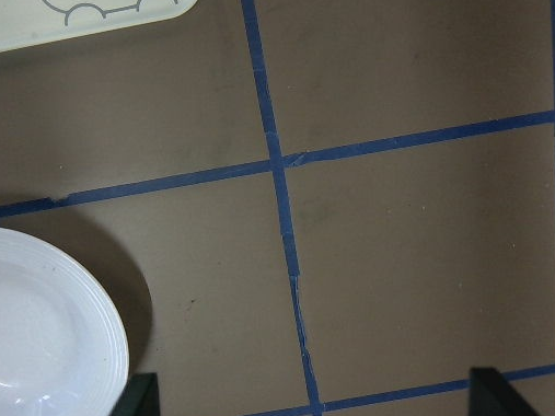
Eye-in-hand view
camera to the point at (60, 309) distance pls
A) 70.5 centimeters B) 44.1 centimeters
B
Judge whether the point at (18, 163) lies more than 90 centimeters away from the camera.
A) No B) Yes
A
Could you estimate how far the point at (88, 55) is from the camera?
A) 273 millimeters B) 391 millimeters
B
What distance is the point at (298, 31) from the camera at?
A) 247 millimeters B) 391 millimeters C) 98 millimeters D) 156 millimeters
B
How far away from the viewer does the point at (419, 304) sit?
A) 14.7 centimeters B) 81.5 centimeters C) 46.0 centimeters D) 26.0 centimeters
C
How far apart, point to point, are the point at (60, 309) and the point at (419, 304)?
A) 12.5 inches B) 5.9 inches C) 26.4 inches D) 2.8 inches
A
